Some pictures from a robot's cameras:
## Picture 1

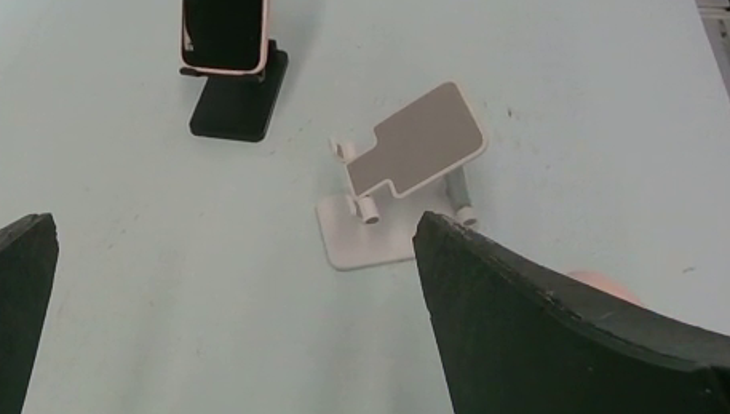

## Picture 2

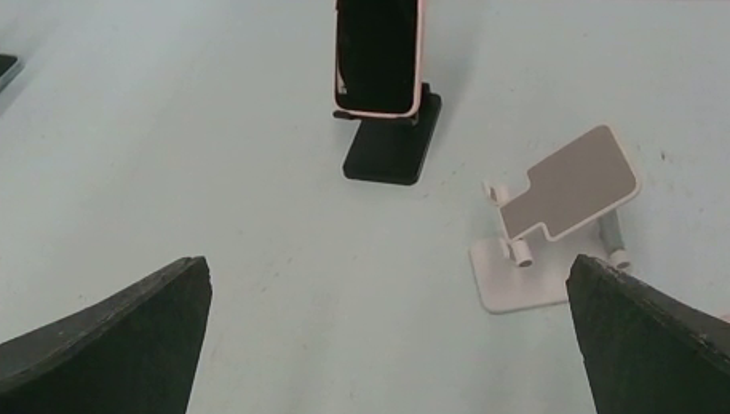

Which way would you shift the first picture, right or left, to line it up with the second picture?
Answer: Right.
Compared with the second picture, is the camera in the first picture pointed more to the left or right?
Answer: Right.
